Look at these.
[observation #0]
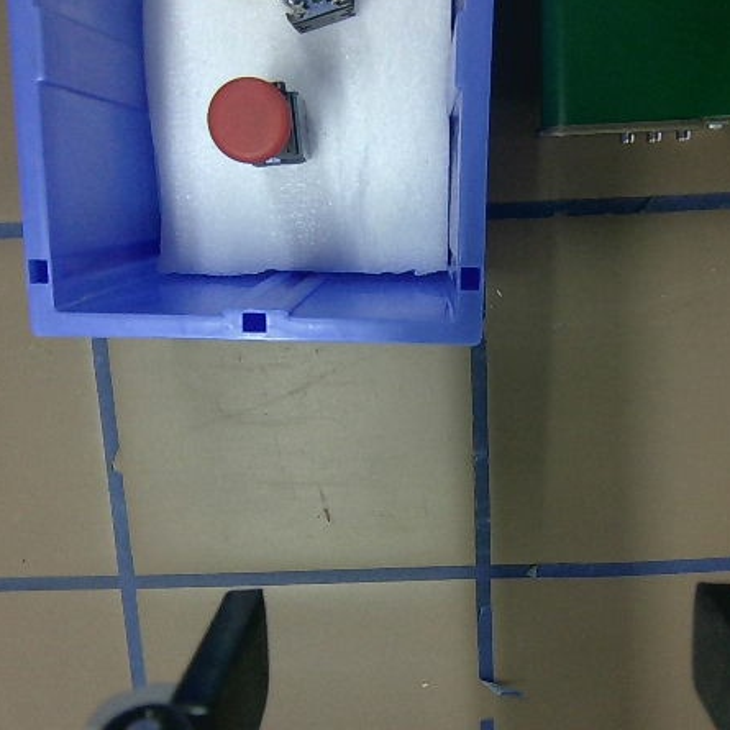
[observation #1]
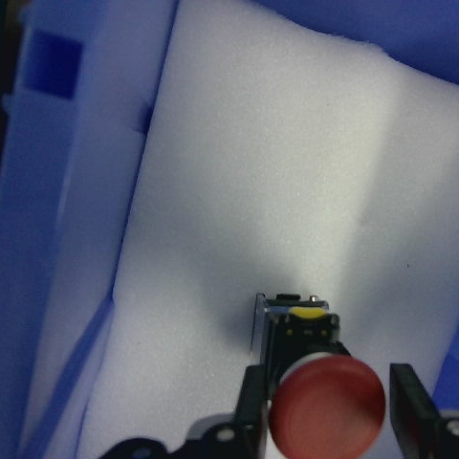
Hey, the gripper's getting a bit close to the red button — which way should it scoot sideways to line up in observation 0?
left
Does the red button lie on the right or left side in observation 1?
right
